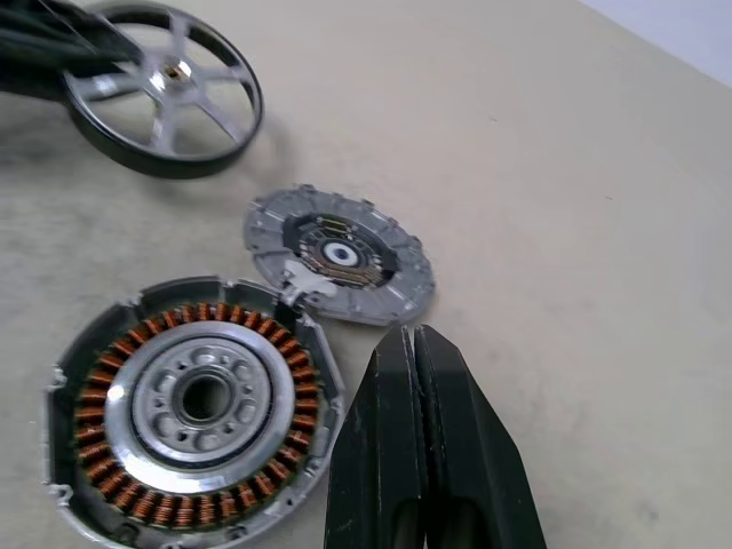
(1) how far apart the spot at column 45, row 305 and the housing near column 196, row 400
Solution: Around 6.6cm
(2) how far apart the spot at column 370, row 287 and the spot at column 627, row 527
Solution: Around 11.9cm
(3) how far apart the spot at column 551, row 375 and the spot at column 37, row 275
Solution: Around 19.7cm
(4) how far apart the spot at column 291, row 372 and the spot at column 269, row 364
Solution: Around 0.7cm
(5) In this picture, how far from the camera is the housing near column 196, row 400?
Solution: Around 13.4cm
(6) Can you tell me whether the spot at column 370, row 287 or the spot at column 291, row 372 is closer to the camera?
Solution: The spot at column 291, row 372
(7) distance camera the spot at column 37, row 275
Solution: Around 15.8cm
(8) Is it the case that the spot at column 269, row 364 is closer to the camera than the spot at column 551, row 375? (yes/no)
Solution: Yes
